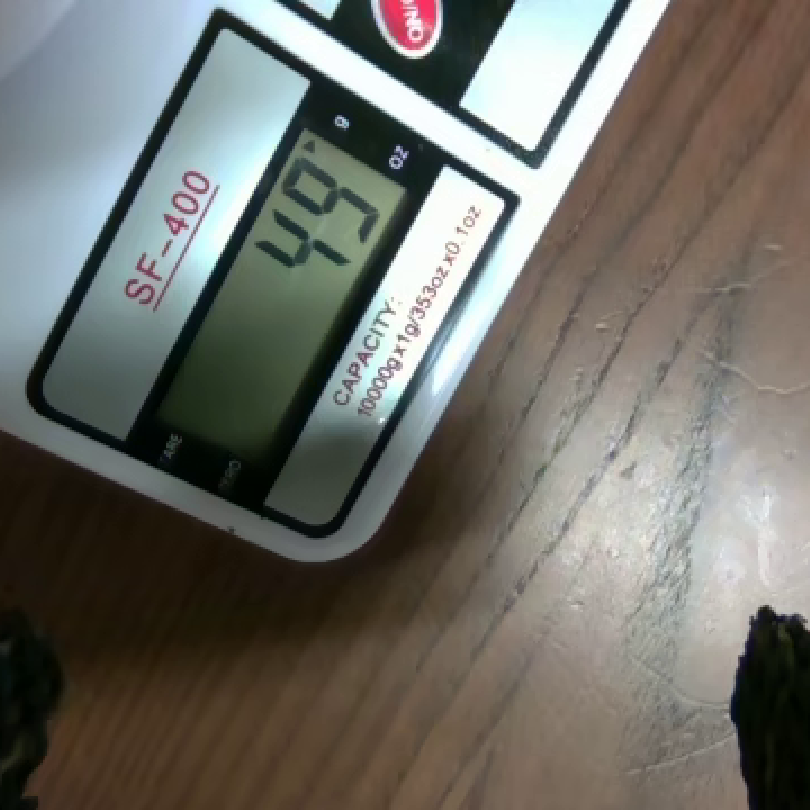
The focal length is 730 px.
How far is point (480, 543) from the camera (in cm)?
14.9
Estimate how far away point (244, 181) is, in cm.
11.7
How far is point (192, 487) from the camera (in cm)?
12.4
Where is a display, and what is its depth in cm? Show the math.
Pixel: (331, 203)
Edges: (214, 445), (359, 160)
Span in pixels = √((359 − 214)² + (445 − 160)²) = 320 px
True span ≈ 5.3 cm
Distance from the camera = focal length × true span / span in pixels = 730 × 5.3 / 320 = 12.1 cm
